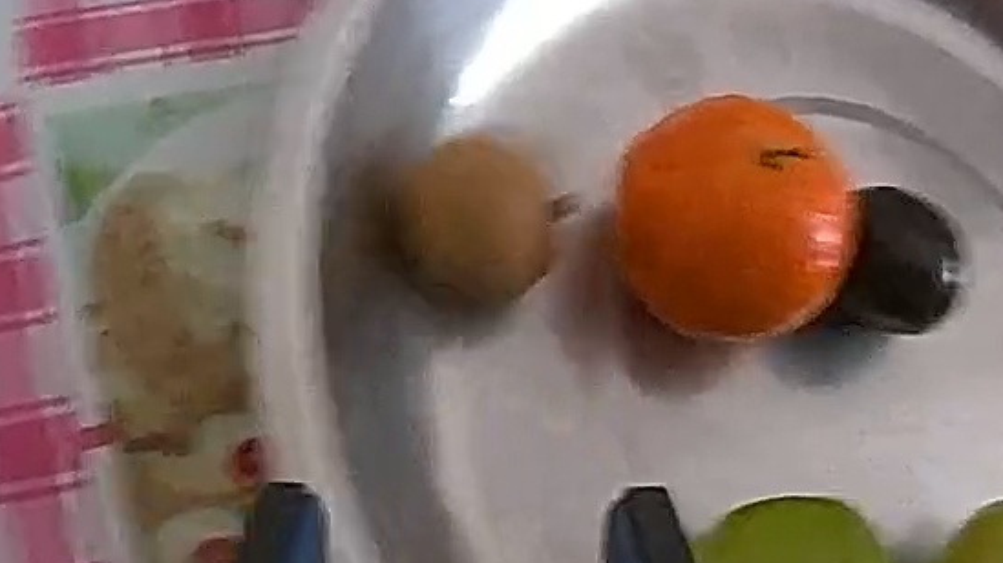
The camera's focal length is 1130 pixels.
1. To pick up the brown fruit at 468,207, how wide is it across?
2.5 centimetres
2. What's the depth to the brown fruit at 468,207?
17.4 centimetres
